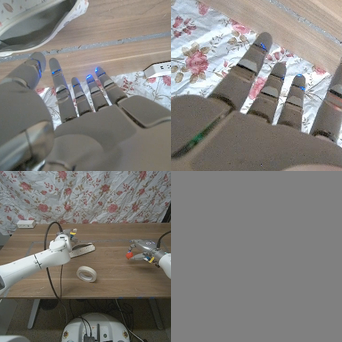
Q1. Along the viewing direction, how far away is the spot at (x=248, y=5)? In cm, please.
A1. 43.8 cm.

Q2. Estimate depth: the spot at (x=275, y=12). In cm, please.
A2. 40.4 cm.

Q3. I want the one farther from the camera, the spot at (x=171, y=28) or the spot at (x=265, y=3).
A3. The spot at (x=171, y=28).

